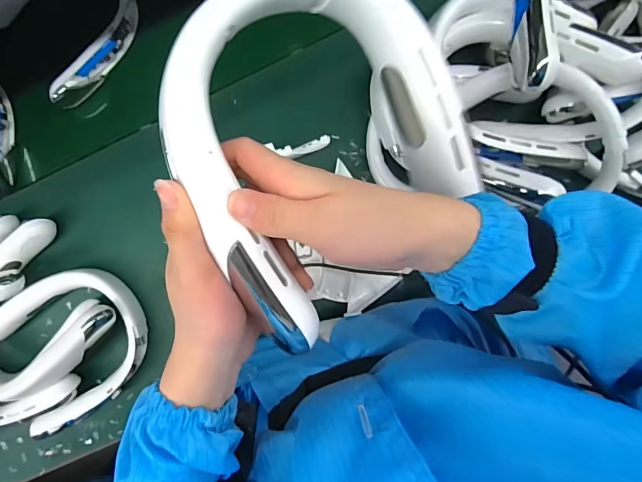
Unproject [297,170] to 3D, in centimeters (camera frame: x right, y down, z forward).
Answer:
(-1.3, -3.8, 21.6)

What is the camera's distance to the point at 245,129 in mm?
568

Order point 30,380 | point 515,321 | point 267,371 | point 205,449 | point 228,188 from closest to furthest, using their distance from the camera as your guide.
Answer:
point 228,188 < point 205,449 < point 515,321 < point 267,371 < point 30,380

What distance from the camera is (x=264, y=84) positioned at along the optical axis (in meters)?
0.571

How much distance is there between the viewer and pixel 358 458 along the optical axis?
24.8 cm

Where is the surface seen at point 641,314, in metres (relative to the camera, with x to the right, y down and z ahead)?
(0.170, 0.038, 0.252)

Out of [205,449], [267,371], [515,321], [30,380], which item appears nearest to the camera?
[205,449]

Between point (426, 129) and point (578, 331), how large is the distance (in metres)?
0.145

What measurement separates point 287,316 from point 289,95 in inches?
16.98

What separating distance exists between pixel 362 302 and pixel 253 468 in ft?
0.947

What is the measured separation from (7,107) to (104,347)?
1.278 ft

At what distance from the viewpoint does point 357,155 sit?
57.6 centimetres

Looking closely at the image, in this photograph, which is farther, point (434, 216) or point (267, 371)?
point (267, 371)

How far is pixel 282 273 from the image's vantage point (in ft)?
0.748

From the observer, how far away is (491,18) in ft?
1.510

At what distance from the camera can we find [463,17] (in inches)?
18.30

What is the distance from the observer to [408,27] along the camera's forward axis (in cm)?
25.5

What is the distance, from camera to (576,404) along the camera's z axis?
237mm

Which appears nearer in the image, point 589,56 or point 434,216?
point 434,216

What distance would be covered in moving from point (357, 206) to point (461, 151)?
11.1 centimetres

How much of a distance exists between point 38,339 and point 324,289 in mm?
428

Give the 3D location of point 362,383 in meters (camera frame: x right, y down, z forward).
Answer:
(0.027, 0.101, 0.312)

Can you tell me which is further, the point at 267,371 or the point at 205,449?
the point at 267,371
